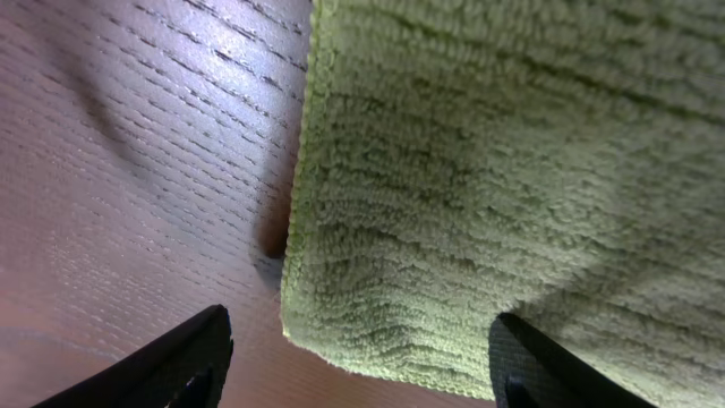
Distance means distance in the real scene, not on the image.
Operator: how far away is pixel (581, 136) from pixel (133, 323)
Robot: Approximately 153 mm.
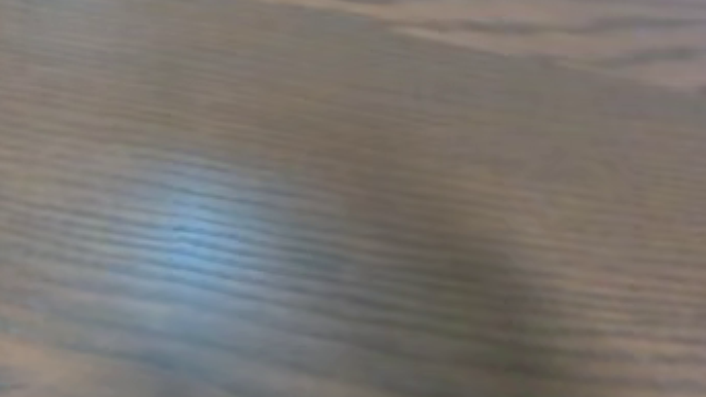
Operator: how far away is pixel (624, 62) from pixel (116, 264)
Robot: Approximately 246 mm.
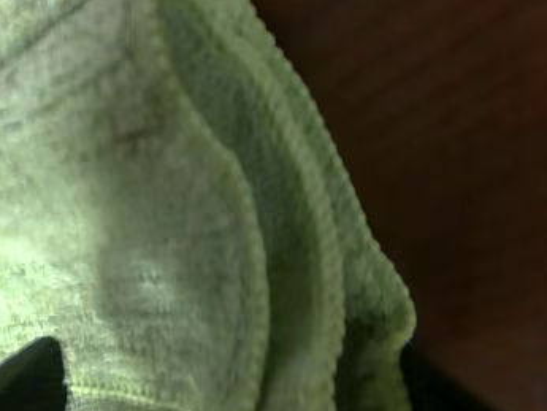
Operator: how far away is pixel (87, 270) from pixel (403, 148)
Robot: Approximately 68 mm.
